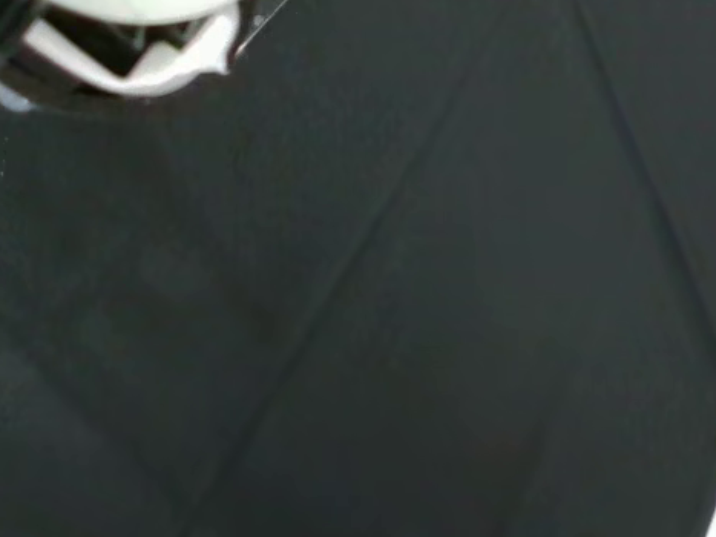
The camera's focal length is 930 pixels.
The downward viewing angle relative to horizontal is 42 deg.
